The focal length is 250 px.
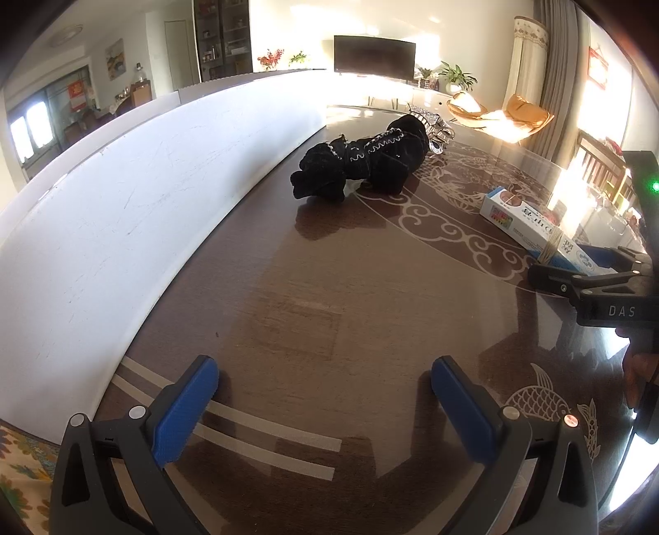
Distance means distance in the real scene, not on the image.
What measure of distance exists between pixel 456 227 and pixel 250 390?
173 millimetres

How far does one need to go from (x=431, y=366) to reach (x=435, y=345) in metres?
0.01

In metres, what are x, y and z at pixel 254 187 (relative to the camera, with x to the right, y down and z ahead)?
(-0.063, -0.084, 0.208)

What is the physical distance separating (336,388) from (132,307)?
120 mm

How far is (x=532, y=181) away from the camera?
0.26 meters

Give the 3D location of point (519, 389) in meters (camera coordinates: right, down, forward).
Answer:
(0.103, 0.056, 0.096)

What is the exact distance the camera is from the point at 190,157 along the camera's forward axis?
0.410 feet

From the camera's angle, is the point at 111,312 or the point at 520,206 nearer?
the point at 111,312

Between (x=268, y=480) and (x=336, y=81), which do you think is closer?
(x=268, y=480)

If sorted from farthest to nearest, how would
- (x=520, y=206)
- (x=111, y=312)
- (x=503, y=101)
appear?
1. (x=503, y=101)
2. (x=520, y=206)
3. (x=111, y=312)

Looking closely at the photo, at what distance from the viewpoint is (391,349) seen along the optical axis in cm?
11.6

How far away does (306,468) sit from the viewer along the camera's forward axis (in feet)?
0.27

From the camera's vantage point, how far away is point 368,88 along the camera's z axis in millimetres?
2299

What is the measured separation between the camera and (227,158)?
161 mm

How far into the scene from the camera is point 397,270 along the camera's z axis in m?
0.14

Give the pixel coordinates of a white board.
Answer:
[124, 206]

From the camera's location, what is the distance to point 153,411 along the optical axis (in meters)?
0.06

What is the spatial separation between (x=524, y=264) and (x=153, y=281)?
0.26m
